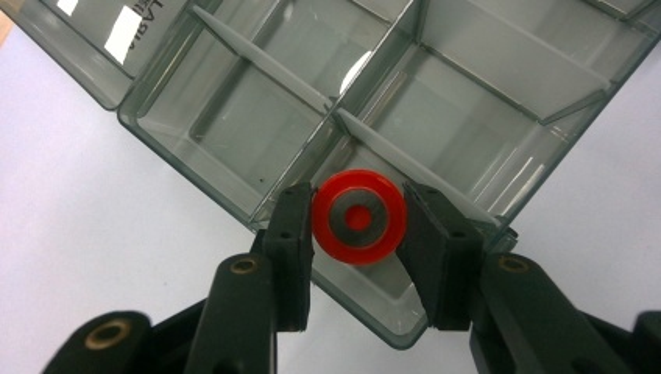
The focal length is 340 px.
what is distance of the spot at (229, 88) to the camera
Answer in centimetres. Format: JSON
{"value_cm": 15.6}

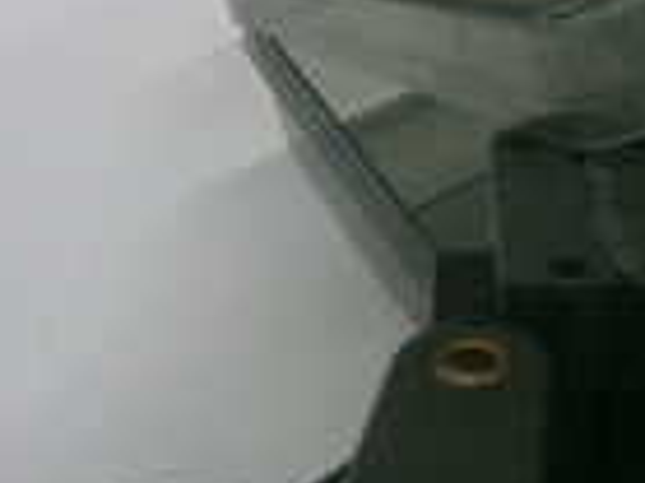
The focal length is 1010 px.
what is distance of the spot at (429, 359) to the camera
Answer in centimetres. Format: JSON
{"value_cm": 7.3}

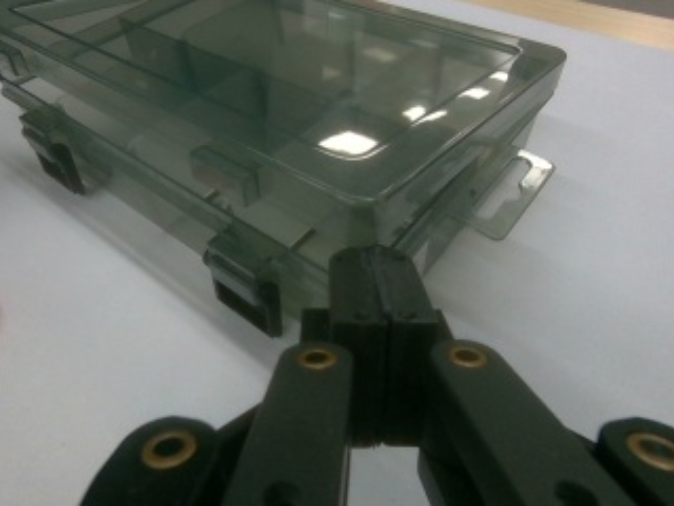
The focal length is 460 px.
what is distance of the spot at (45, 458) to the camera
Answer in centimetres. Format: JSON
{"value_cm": 13.0}

